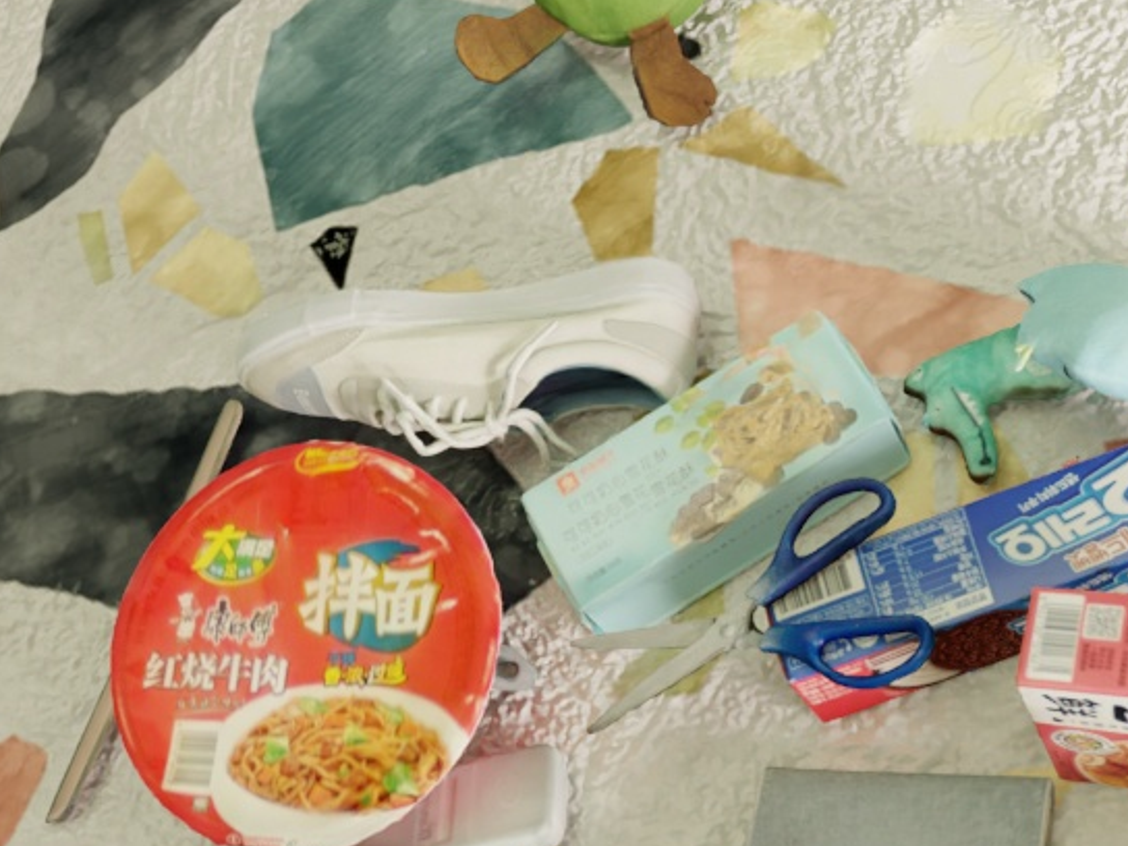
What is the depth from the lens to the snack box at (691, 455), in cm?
90.2
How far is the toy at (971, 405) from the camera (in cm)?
88.8
